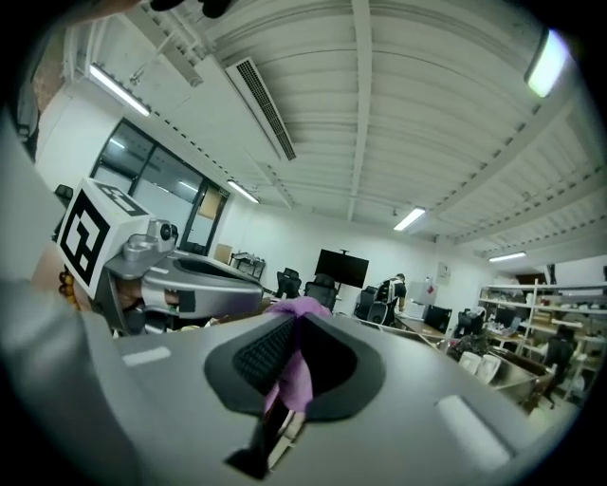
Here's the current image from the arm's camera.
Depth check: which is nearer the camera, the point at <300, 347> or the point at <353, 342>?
the point at <353, 342>
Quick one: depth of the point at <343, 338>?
6.8 centimeters
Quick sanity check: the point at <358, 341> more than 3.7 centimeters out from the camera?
yes
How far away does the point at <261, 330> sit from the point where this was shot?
7.3 centimeters
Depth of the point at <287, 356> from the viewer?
9.3 centimeters
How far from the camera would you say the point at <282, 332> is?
8.5 centimeters
